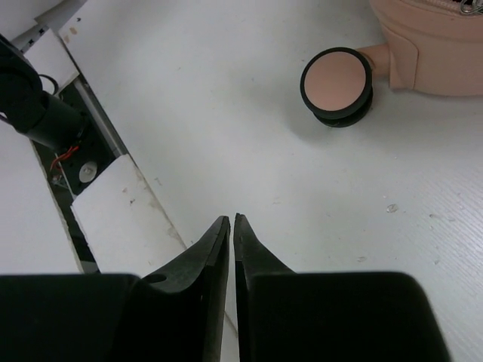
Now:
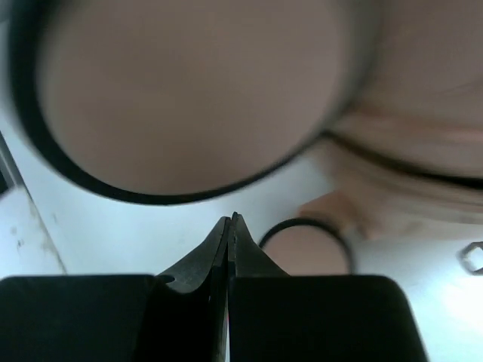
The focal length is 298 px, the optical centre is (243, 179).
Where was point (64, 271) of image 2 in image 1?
[171, 226]
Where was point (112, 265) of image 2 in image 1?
hidden
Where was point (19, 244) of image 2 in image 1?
[131, 201]
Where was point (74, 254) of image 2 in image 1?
[178, 212]
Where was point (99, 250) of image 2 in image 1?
[201, 209]
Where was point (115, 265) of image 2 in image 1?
hidden
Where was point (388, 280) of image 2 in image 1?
on the gripper
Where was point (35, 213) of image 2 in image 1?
[141, 176]
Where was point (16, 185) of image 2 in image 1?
[120, 152]
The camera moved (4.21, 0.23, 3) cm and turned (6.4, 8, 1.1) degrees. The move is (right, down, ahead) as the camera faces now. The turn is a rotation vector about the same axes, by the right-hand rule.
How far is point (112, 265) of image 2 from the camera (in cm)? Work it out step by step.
Match in image 1: hidden, so can't triangulate
Estimated depth ≈ 24.5 cm
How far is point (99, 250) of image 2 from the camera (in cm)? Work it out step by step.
Match in image 1: (201, 209)
Lens distortion: small
With the camera's turn undone = (201, 209) rotated by (-6.4, -8, -1.1) degrees = (157, 246)
Disparity in x = 157 - 99 = 58 px
Pixels from centre = 157 - 243 = -86 px
Depth = (focal length * move right - pixels from centre * move ahead) / disparity = (298 * 4.21 - (-86) * 3) / 58 = (1254.58 - (-258)) / 58 = 1512.58 / 58 = 26.1 cm
